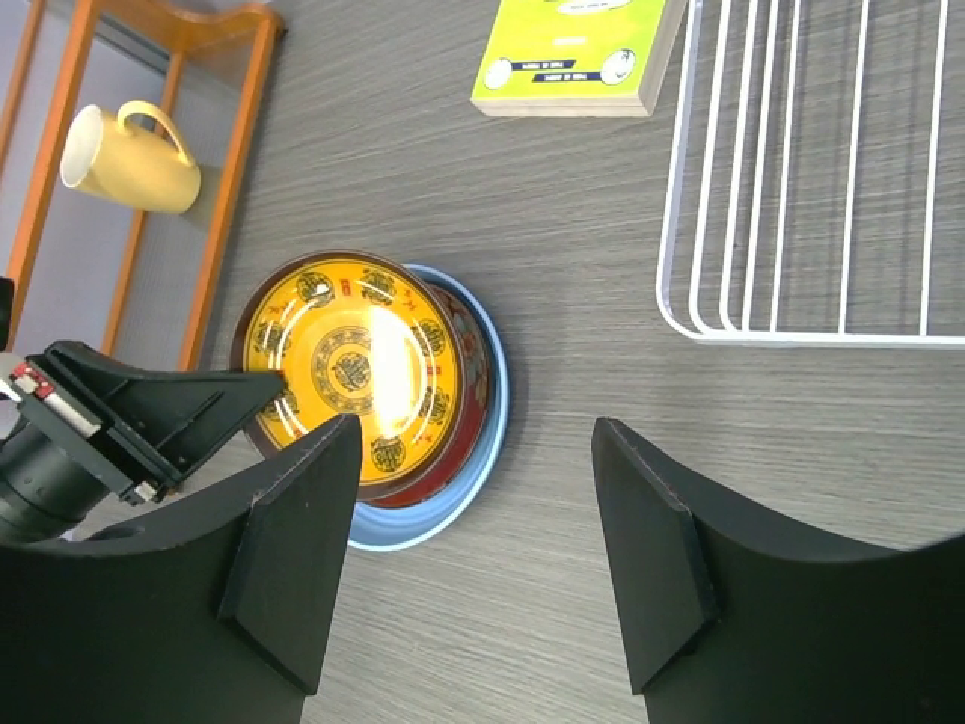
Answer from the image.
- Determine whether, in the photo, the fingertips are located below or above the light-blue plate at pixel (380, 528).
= above
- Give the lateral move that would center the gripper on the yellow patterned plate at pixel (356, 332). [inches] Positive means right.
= -2.9
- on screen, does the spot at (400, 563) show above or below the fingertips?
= below
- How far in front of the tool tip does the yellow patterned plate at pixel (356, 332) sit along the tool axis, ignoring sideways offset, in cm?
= 15.9
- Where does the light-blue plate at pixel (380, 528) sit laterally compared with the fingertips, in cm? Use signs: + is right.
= -6.8
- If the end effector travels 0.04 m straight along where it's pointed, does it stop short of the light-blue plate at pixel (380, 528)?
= yes
